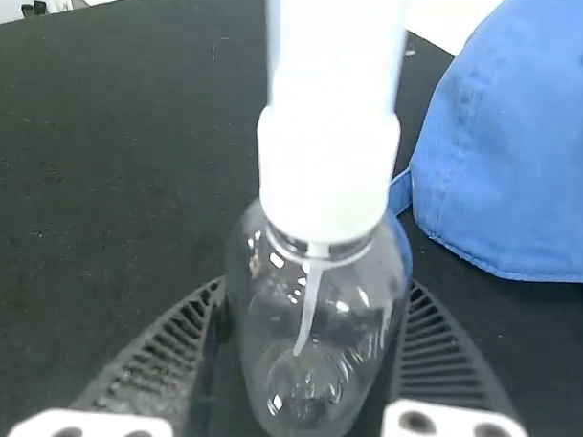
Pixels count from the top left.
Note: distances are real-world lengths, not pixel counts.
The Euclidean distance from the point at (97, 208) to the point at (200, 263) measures 5.9 cm.
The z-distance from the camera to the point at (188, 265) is 19.1 cm.
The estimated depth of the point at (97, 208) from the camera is 20.6 cm.
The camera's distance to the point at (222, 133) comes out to 24.6 cm.
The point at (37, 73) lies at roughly 26.5 cm from the camera.
